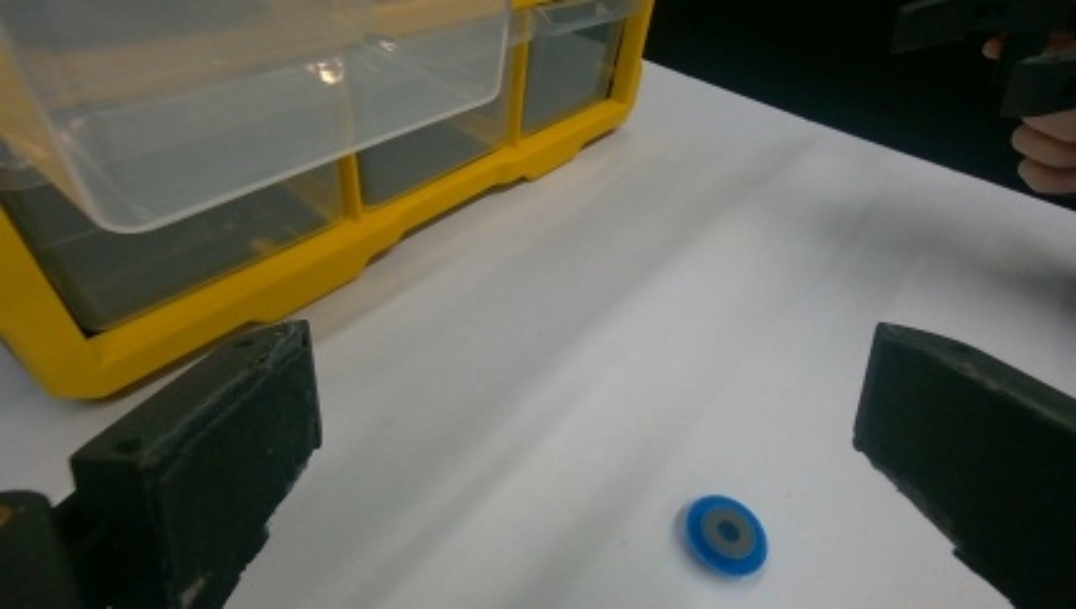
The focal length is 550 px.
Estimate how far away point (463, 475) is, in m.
0.209
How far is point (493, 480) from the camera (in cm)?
20.9
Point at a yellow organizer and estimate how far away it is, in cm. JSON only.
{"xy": [105, 318], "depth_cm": 20.2}
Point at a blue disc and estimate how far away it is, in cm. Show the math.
Pixel: (727, 536)
Endpoints: (686, 535), (765, 535)
Apparent size = 765 − 686 = 79 px
Actual size ≈ 2.9 cm
Distance = focal length × actual size / apparent size = 550 × 2.9 / 79 = 20.2 cm
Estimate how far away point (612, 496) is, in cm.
21.0
